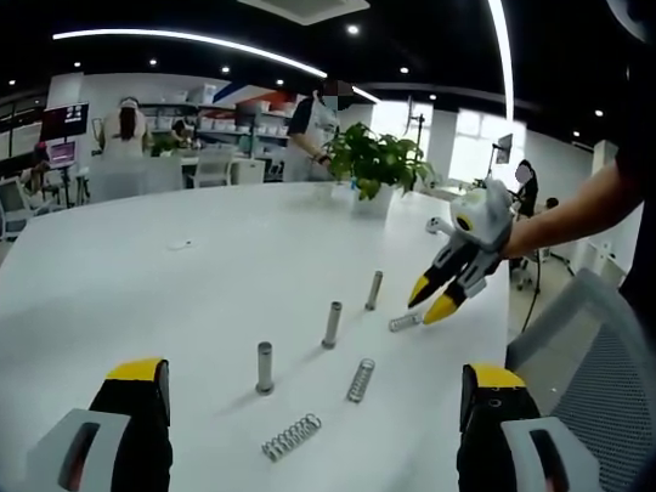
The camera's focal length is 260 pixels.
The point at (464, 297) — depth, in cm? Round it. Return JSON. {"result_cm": 30}
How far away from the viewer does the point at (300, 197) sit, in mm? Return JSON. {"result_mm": 1087}
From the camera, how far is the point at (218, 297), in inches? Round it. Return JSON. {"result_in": 13}
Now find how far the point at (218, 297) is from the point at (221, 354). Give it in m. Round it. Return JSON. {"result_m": 0.11}
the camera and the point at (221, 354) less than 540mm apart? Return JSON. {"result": true}
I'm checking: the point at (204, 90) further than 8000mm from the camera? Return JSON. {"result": false}
